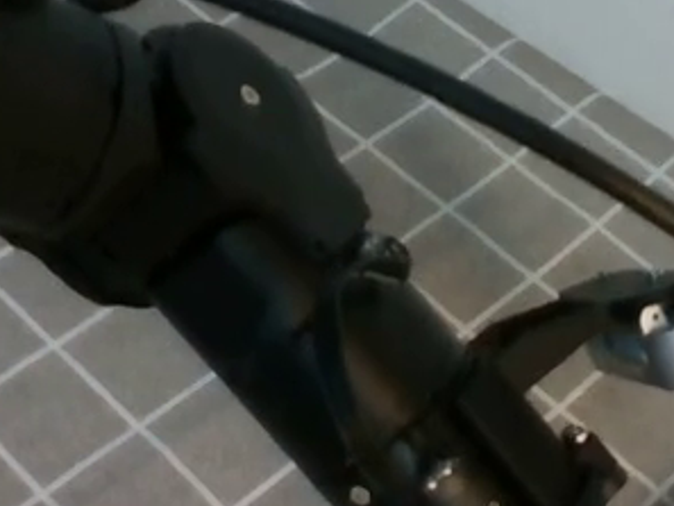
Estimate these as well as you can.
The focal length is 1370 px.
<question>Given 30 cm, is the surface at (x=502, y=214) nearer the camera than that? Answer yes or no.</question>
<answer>no</answer>
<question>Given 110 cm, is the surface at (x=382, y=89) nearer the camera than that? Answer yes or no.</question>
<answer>yes</answer>
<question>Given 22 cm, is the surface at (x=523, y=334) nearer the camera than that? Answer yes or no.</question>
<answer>no</answer>
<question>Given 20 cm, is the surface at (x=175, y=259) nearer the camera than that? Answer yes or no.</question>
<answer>no</answer>
